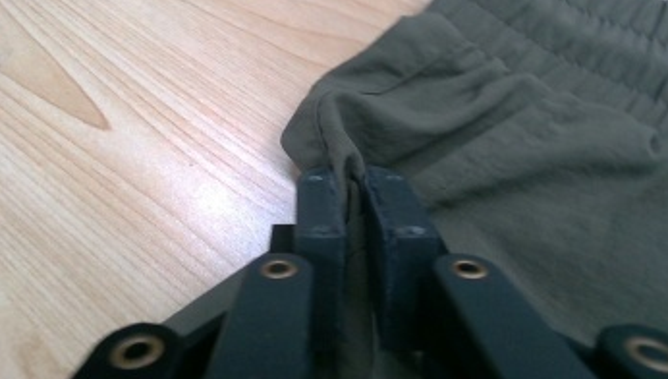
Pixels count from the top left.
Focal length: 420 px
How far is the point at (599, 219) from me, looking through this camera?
I'd say 10.4 centimetres.
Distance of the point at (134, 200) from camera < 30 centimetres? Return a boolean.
true
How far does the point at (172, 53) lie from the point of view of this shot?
Estimated at 14.3 centimetres.
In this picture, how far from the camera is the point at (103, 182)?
Around 12.0 centimetres.
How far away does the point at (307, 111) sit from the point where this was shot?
It's roughly 11.2 centimetres from the lens.
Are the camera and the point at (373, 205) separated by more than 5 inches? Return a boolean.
false
